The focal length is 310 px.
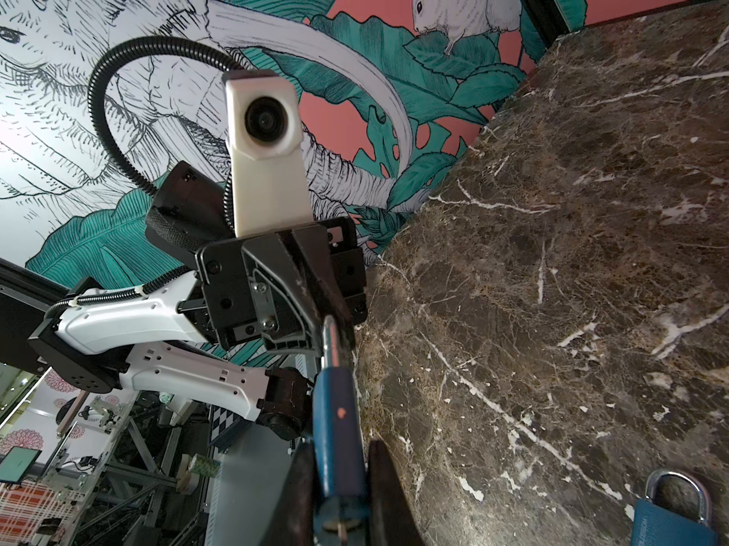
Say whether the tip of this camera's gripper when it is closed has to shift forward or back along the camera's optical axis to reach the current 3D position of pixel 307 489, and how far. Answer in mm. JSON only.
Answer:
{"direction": "back", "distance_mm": 26}

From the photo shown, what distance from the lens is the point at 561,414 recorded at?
0.31m

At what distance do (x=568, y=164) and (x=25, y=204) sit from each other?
92.7cm

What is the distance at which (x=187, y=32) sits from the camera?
1.638ft

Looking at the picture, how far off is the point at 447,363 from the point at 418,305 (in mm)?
123

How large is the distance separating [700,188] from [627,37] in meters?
0.30

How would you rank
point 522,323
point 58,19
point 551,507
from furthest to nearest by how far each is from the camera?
point 58,19 > point 522,323 > point 551,507

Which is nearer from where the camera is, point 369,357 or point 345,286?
point 345,286

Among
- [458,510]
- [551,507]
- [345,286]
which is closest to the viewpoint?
[345,286]

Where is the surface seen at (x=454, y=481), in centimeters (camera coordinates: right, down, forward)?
(9.8, 21.6, 34.2)

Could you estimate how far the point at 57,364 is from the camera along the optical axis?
1.063 ft

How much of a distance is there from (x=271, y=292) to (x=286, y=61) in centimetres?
55.4

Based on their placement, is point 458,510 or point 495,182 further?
point 495,182

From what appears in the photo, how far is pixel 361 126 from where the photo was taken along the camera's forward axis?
2.092ft

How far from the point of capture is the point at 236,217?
0.17 m

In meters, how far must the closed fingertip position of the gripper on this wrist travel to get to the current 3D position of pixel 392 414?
0.39

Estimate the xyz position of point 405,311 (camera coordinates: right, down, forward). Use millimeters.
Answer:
(70, 66, 547)

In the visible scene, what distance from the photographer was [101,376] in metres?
0.35

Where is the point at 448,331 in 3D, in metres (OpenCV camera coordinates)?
(0.119, 0.082, 0.456)

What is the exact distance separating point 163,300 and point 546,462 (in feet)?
1.32

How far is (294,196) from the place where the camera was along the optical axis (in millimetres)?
175

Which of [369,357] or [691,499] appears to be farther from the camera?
[369,357]

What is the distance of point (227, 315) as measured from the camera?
18.2cm

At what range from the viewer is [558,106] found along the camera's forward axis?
527mm

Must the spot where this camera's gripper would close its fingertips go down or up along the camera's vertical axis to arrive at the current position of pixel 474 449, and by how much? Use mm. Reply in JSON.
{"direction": "down", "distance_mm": 130}

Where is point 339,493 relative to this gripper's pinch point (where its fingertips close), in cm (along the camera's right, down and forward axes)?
(0.4, -0.7, -2.6)

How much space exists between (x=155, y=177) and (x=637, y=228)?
0.74m
